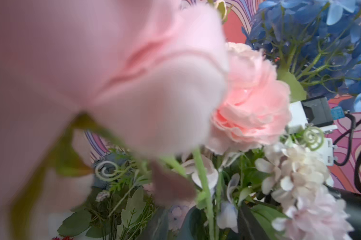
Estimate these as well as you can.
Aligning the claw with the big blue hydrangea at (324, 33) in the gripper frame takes 14.3 centimeters right and 9.3 centimeters up.
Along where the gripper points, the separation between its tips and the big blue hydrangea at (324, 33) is 14.6 centimeters.
